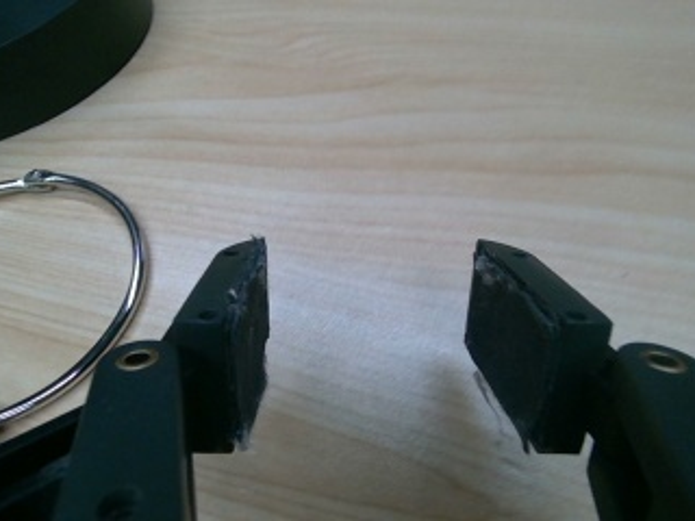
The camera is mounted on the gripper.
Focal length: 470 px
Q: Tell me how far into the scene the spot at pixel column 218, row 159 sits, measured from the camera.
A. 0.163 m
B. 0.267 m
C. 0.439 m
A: A.
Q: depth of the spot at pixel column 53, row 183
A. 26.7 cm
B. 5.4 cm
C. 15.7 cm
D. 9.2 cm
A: C.
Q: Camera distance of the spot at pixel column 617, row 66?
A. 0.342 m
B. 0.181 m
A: B.
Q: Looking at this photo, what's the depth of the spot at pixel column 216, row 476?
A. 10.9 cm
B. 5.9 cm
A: A.
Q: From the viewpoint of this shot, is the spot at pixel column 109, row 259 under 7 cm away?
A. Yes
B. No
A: B.
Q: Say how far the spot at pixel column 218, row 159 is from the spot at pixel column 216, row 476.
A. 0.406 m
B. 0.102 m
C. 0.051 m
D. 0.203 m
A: B.
